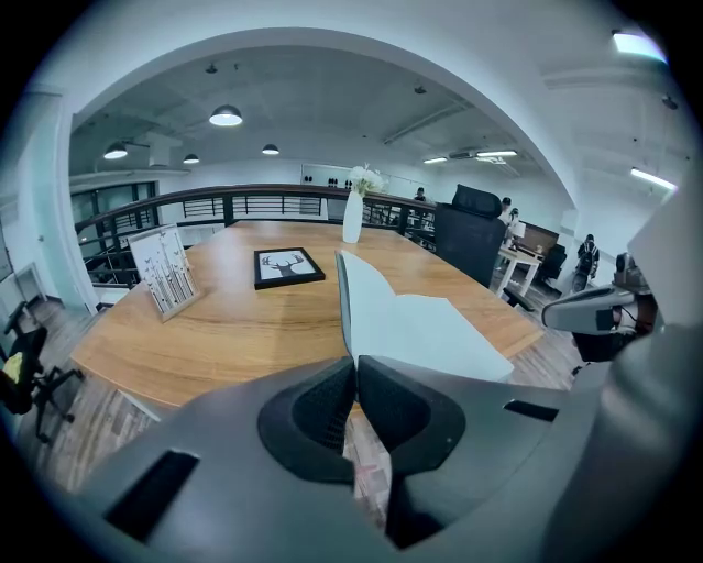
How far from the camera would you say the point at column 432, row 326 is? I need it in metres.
0.277 m
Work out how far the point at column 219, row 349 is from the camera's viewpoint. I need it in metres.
0.183 m
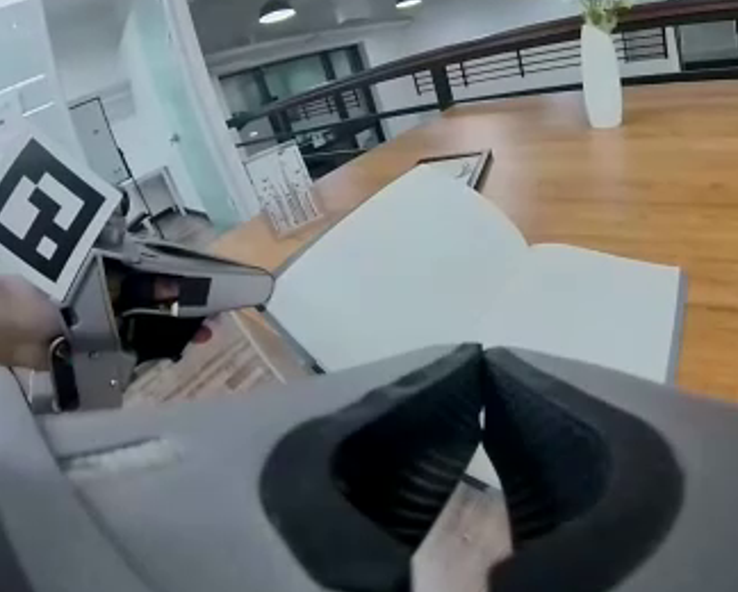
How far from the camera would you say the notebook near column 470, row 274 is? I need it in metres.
0.297 m
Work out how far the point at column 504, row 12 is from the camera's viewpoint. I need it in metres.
4.339 m
